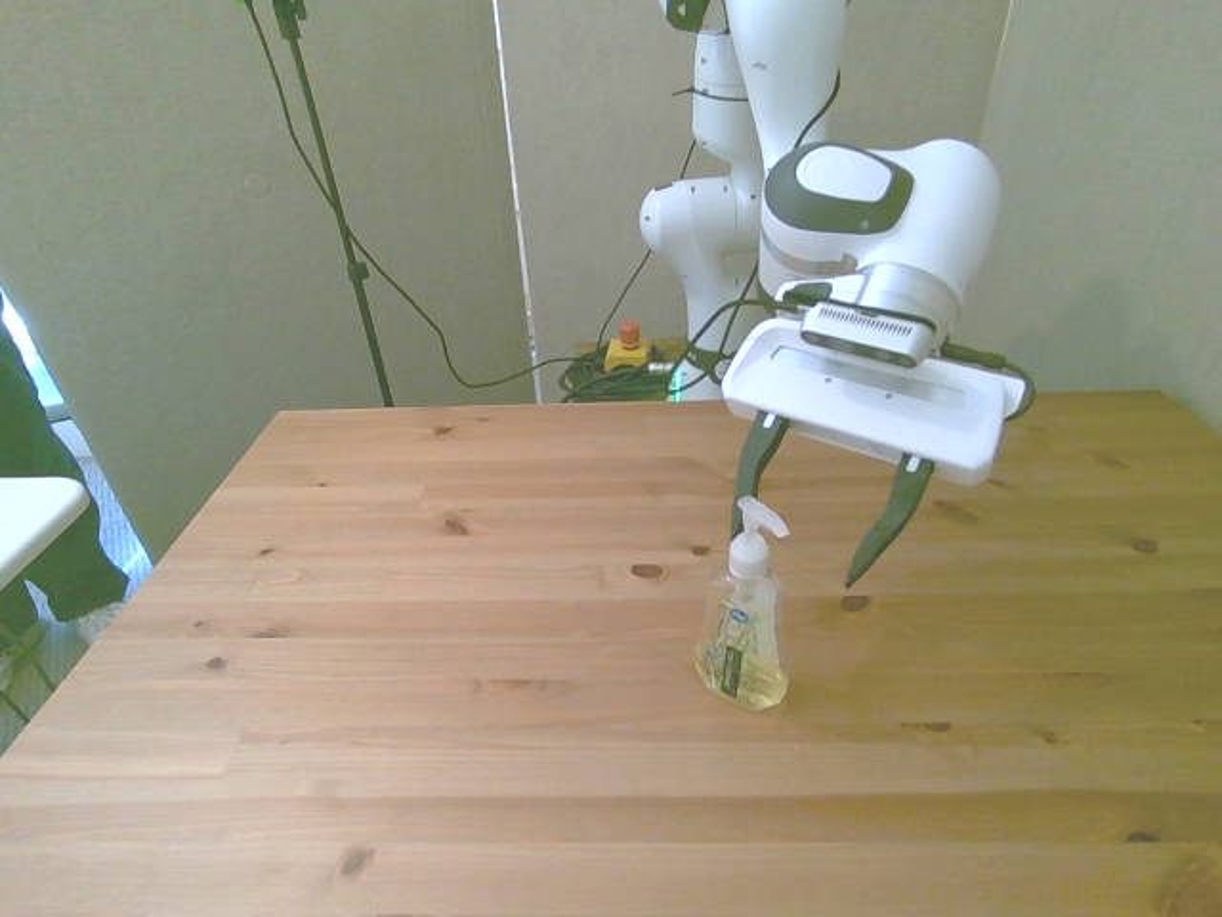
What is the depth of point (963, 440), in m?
0.494
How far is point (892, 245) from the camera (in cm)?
54.7
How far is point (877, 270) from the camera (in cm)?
54.3
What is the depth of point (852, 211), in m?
0.544
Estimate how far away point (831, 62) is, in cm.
68.0
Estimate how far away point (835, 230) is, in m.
0.554
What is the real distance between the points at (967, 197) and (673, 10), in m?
0.436
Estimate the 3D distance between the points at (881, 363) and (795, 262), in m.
0.116
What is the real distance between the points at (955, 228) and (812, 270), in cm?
10.7
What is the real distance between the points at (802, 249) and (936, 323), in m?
0.116
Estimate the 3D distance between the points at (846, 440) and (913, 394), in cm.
5.8
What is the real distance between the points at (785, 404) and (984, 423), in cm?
13.2
